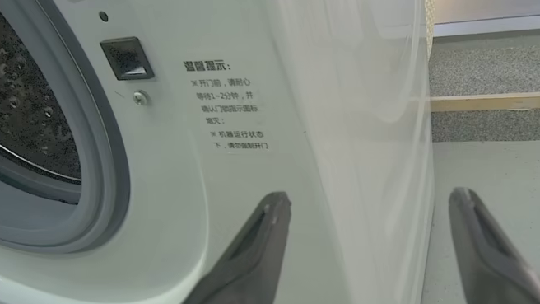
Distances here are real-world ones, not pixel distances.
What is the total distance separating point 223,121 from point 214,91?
0.016 metres

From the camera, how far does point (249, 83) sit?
0.612 ft

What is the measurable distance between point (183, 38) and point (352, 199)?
0.135 meters

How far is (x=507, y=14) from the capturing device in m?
0.963

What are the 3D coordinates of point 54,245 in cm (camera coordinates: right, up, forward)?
(-18.2, -8.1, 39.9)

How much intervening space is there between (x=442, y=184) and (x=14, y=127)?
677 mm

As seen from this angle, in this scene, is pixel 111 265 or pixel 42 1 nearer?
pixel 42 1

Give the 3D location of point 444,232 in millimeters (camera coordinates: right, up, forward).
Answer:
(305, -145, 675)

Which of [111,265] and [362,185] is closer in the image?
[362,185]

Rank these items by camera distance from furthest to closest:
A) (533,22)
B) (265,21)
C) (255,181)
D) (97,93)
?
(533,22) > (97,93) > (255,181) > (265,21)

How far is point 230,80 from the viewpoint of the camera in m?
0.189

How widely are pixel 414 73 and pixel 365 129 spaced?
23.4 cm

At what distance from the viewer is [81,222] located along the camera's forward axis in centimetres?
35.3

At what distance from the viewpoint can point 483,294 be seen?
75 mm

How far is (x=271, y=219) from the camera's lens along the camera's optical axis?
0.316ft

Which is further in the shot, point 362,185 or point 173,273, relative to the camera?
point 173,273

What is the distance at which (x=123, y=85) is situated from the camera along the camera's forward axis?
0.801ft

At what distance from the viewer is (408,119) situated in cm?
44.6

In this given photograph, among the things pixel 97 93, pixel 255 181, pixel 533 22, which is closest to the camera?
pixel 255 181

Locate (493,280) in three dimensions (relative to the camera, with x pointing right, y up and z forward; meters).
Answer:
(0.043, -0.025, 0.071)

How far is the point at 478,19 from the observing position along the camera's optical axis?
3.283 feet

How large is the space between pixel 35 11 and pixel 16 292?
13.63 inches

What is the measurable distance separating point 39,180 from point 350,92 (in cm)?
35.9
